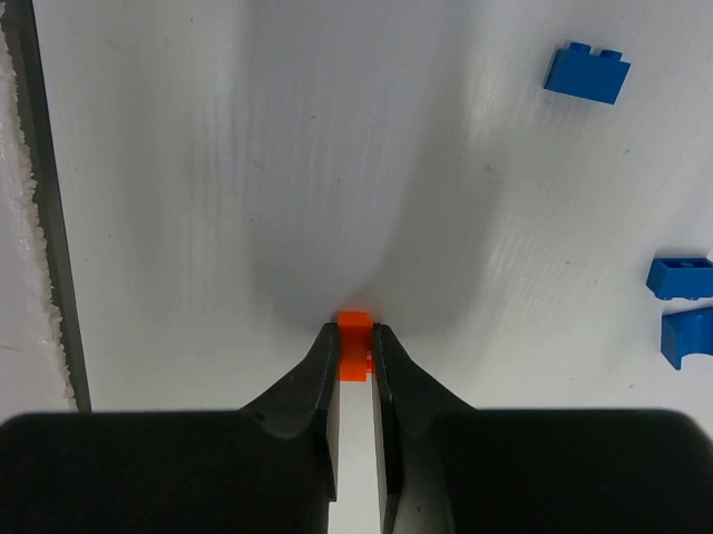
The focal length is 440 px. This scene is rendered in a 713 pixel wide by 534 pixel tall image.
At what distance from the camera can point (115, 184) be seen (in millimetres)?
130

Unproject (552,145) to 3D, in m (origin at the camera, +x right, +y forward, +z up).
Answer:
(0.051, 0.119, 0.035)

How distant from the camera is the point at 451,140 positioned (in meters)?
0.120

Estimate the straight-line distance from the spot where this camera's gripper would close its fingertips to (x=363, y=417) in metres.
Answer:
0.040

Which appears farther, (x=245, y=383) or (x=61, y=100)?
(x=245, y=383)

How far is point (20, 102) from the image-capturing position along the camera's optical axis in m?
0.118

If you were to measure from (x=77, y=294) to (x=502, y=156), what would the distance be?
0.477 ft

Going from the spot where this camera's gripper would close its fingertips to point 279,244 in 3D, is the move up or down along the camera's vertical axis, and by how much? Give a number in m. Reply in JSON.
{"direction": "up", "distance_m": 0.030}

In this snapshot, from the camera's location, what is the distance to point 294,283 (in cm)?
14.3

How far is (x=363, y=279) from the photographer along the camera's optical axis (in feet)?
0.462

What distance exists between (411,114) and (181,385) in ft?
0.421

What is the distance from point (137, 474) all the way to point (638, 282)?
147 mm

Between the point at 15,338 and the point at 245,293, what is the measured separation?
8.5 cm

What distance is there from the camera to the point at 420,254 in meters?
0.136

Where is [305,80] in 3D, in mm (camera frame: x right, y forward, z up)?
(-15, 115, 50)

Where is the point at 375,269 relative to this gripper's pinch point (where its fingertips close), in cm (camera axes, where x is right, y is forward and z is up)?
(0.6, -1.0, 2.2)

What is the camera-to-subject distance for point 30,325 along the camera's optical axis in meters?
0.149

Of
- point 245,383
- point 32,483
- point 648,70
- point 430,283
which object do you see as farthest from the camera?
point 245,383

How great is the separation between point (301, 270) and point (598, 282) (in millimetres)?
94

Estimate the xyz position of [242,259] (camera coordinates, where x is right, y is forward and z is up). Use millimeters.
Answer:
(-39, 140, 4)

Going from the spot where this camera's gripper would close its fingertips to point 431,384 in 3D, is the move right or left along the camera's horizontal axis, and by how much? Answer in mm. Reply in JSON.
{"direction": "right", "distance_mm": 17}

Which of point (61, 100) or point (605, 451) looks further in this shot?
point (61, 100)

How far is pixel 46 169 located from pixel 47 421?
12.6 centimetres

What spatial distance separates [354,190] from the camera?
5.03 inches

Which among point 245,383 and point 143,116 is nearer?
point 143,116

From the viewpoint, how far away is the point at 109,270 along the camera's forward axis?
0.144m

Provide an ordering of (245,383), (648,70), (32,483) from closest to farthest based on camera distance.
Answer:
1. (32,483)
2. (648,70)
3. (245,383)
